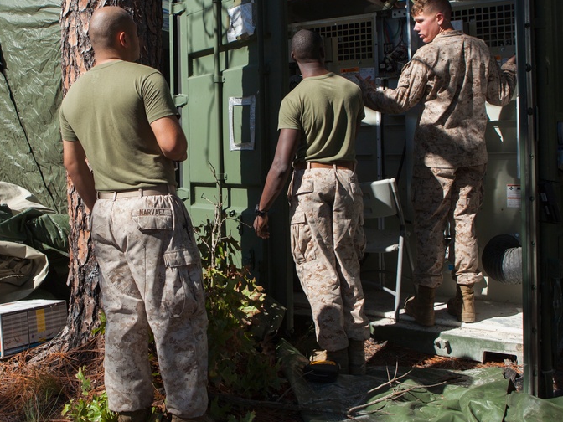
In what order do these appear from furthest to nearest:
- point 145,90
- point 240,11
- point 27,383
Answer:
point 240,11 → point 27,383 → point 145,90

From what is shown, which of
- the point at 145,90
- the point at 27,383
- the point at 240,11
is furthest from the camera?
the point at 240,11

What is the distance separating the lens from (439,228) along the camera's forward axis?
4161 mm

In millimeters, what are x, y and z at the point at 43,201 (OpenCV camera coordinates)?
(-2309, -93, 6422)

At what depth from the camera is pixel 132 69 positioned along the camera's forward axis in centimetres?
261

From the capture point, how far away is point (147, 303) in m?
2.62

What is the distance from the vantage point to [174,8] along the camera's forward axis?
4.66 metres

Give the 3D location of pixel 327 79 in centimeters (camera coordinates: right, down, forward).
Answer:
(25, -70, 355)

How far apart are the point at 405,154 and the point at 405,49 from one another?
2.49 feet

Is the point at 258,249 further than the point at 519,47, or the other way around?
the point at 258,249

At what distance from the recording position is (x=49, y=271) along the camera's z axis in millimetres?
5077

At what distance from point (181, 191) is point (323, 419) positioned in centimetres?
214

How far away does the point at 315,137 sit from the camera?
3533 millimetres

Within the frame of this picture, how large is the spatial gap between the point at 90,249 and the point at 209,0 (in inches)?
71.2

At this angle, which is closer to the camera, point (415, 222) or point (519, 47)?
point (519, 47)

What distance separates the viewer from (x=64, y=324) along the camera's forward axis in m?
3.96

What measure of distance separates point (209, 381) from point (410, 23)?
9.41 ft

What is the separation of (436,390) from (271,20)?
2.21m

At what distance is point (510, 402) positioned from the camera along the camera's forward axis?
2781mm

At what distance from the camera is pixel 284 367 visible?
358cm

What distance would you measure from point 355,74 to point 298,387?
2.58 m

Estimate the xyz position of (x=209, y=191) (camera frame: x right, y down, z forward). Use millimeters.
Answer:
(-484, -133, 4515)

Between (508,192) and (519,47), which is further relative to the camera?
(508,192)
